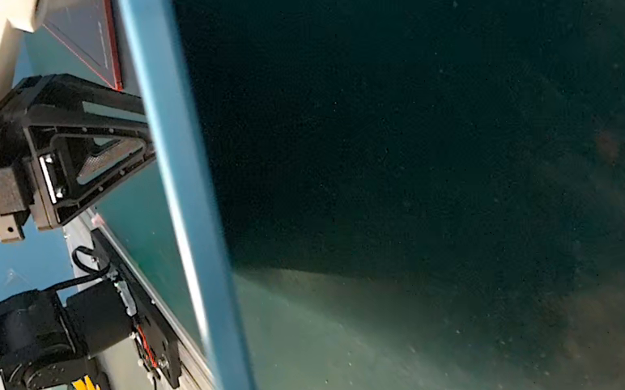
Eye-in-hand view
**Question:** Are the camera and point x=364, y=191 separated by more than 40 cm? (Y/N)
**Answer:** N

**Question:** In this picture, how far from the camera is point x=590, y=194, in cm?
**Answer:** 15.7 cm

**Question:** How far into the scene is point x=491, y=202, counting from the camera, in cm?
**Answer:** 18.0 cm

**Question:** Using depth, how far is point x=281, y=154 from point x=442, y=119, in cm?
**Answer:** 9.1 cm

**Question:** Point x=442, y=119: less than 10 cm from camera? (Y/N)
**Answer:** N

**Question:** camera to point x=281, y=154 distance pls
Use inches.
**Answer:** 10.0 in

